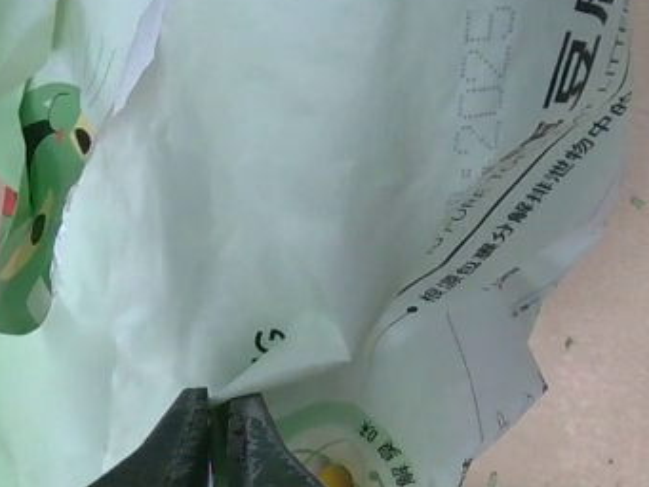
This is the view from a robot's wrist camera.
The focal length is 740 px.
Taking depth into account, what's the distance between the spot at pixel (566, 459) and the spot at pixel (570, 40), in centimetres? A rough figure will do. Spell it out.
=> twenty-one centimetres
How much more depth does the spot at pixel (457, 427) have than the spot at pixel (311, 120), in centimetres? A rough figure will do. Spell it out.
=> seven centimetres
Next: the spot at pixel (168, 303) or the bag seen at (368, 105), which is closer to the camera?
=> the bag seen at (368, 105)
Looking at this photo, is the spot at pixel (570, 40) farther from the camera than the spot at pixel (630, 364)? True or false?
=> false
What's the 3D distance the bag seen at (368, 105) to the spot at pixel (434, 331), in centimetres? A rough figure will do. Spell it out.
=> eight centimetres
